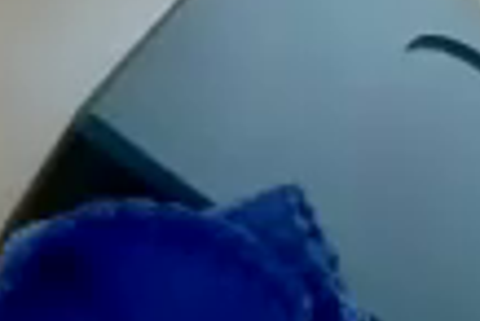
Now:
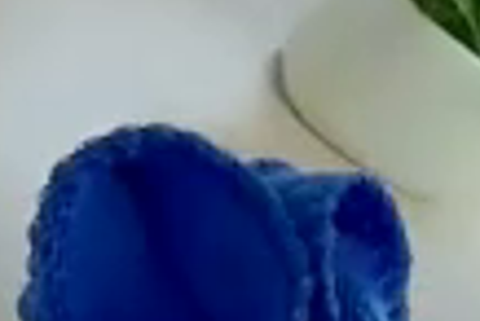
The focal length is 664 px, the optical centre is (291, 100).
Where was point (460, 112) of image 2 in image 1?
out of view
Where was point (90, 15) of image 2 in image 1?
out of view
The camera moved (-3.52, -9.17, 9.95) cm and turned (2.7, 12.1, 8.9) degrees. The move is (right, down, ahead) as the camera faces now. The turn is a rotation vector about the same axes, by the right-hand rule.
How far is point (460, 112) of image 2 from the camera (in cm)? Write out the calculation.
Match in image 1: out of view, so can't triangulate
Estimated depth: about 30.5 cm
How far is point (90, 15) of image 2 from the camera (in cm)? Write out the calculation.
Match in image 1: out of view, so can't triangulate
Estimated depth: about 27.0 cm
